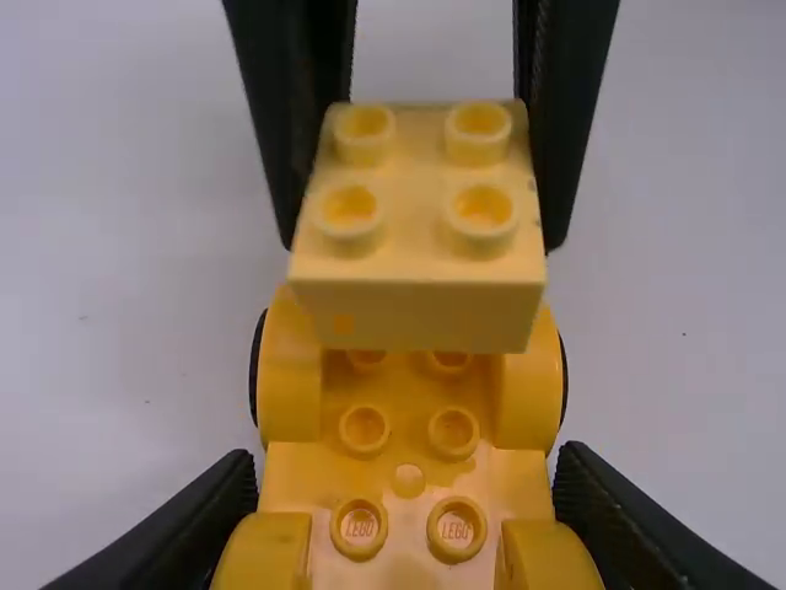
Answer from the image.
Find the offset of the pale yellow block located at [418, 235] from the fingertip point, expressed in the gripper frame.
Estimate: 0.1 centimeters to the right, 5.2 centimeters up and 0.9 centimeters back.
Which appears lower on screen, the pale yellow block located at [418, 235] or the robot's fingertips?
The robot's fingertips are lower in the image.
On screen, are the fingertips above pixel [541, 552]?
Yes.
